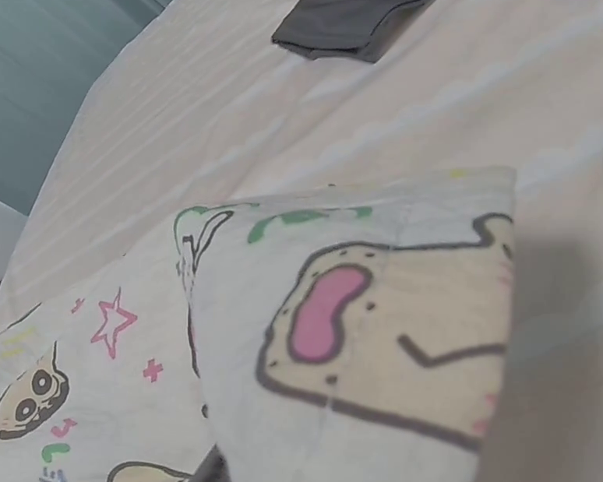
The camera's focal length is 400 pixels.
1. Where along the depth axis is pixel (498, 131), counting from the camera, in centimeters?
Looks like 20.0 centimeters.
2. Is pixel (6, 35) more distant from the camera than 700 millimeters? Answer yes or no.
Yes
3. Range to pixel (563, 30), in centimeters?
Somewhere near 19.5 centimeters.
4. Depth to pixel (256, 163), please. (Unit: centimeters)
Around 32.7 centimeters.
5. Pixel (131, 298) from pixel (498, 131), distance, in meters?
About 0.194 meters, straight-line.
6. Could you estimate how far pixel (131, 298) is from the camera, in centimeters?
Somewhere near 11.8 centimeters.
